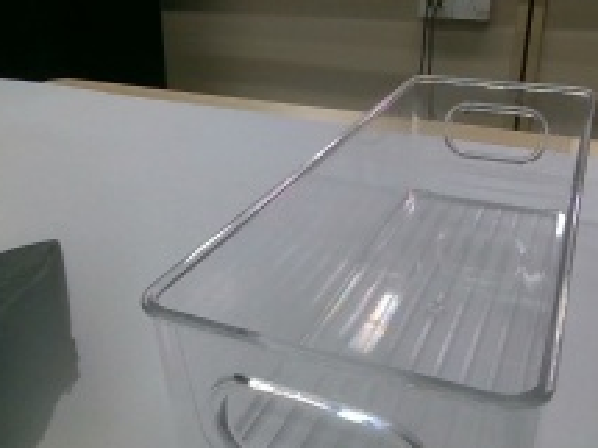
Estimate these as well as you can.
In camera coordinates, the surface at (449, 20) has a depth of 146 centimetres.
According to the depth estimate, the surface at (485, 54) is 146 centimetres from the camera.
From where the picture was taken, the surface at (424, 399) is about 12 centimetres away.
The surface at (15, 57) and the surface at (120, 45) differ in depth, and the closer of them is the surface at (15, 57).
